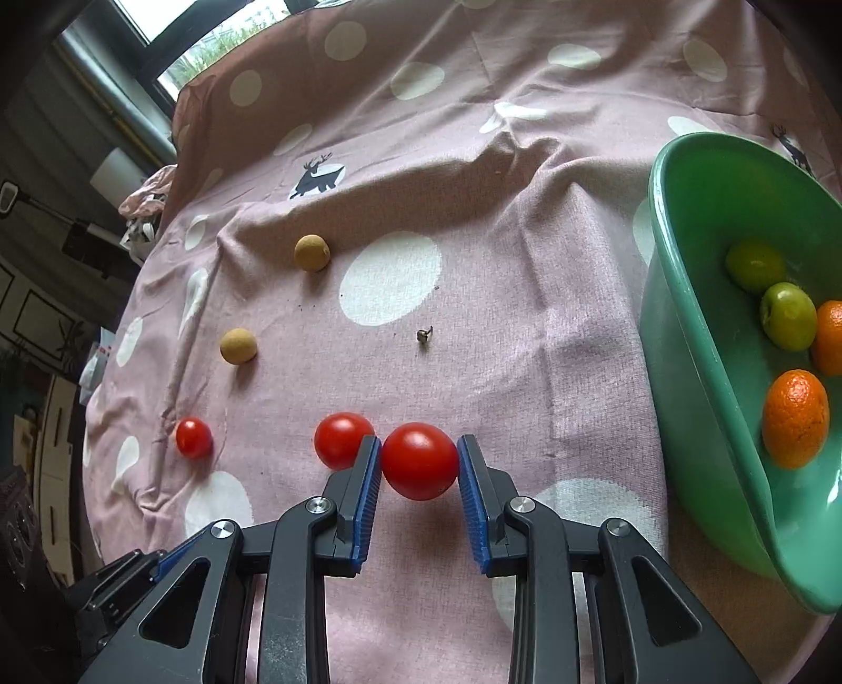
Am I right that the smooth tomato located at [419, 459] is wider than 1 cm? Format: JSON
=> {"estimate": true}
